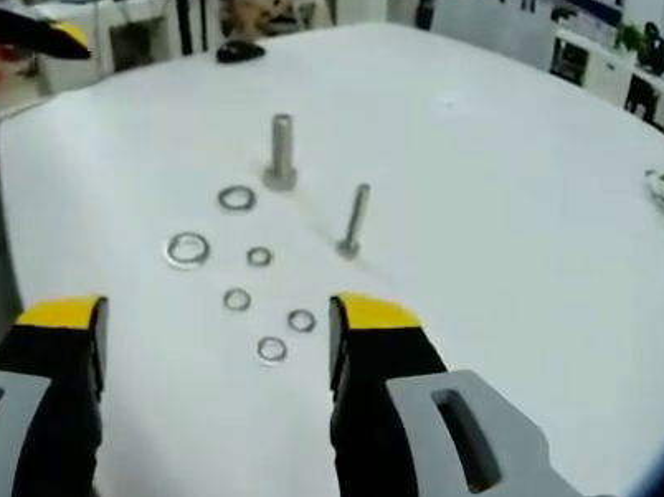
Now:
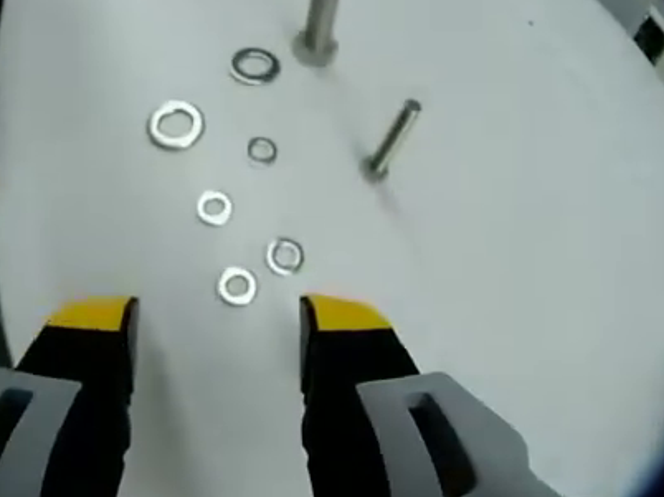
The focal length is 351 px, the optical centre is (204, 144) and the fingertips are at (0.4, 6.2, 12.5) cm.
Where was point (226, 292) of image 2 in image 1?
[260, 357]
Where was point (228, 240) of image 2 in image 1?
[252, 320]
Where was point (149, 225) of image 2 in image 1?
[184, 322]
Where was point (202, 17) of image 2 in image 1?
[183, 168]
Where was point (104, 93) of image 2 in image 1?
[117, 233]
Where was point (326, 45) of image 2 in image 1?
[289, 172]
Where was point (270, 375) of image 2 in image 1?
[302, 414]
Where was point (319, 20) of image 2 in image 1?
[281, 154]
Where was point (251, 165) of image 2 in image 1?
[254, 268]
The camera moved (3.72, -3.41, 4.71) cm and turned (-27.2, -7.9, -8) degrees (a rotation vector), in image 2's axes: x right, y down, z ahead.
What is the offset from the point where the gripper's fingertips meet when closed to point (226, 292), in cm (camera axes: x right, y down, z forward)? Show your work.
In image 1: (260, 357)
Lens distortion: too large to triangulate
Depth by eye ≈ 15.7 cm
Right of the camera ≈ 1.1 cm
Down from the camera ≈ 7.1 cm
Offset = (right, down, depth) − fingertips = (1.1, 7.1, 15.7) − (0.4, 6.2, 12.5) = (0.7, 0.9, 3.2) cm
Is that point where the fingertips would close? no
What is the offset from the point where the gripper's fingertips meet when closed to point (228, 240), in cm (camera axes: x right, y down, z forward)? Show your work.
In image 1: (252, 320)
Lens distortion: too large to triangulate
Depth by eye ≈ 17.2 cm
Right of the camera = (x − centre x) × depth / focal length = (228 − 204) × 17.2 / 351 = 1.2 cm
Down from the camera = (y − centre y) × depth / focal length = (240 − 144) × 17.2 / 351 = 4.7 cm
Offset = (right, down, depth) − fingertips = (1.2, 4.7, 17.2) − (0.4, 6.2, 12.5) = (0.8, -1.5, 4.7) cm
Is that point where the fingertips would close? no
